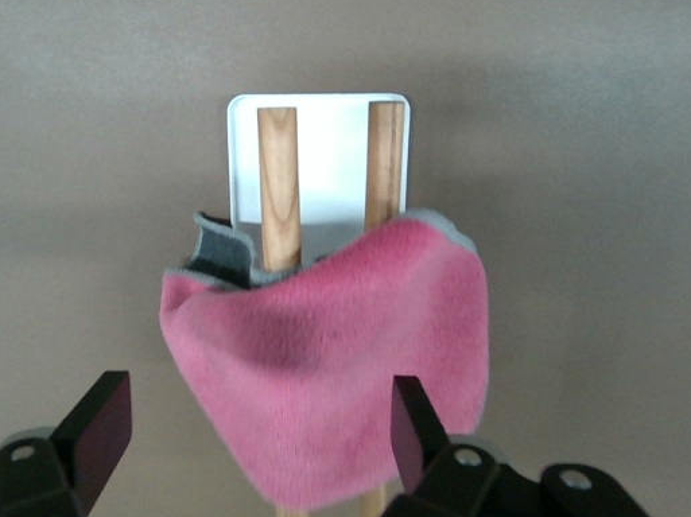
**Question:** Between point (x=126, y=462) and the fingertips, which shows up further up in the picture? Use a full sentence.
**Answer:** In the picture, the fingertips appear further up.

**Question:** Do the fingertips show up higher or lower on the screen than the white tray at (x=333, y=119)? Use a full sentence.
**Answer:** The fingertips are lower in the picture.

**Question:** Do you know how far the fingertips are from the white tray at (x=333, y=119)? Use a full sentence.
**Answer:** The gap between the jaw tips and the white tray at (x=333, y=119) is about 18.6 cm.

